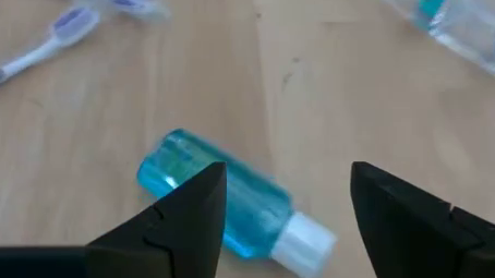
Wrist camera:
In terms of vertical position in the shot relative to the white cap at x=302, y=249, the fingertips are further up.
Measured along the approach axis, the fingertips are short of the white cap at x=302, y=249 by 0.7 in.
